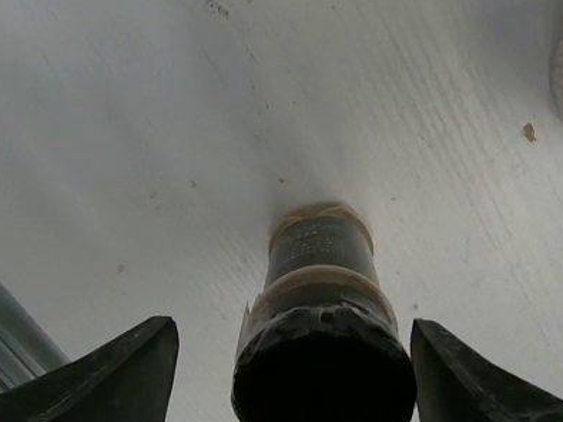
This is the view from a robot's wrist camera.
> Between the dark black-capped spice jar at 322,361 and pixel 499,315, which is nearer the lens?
the dark black-capped spice jar at 322,361
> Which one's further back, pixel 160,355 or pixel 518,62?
pixel 518,62
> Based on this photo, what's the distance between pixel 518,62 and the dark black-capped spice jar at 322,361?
137 mm
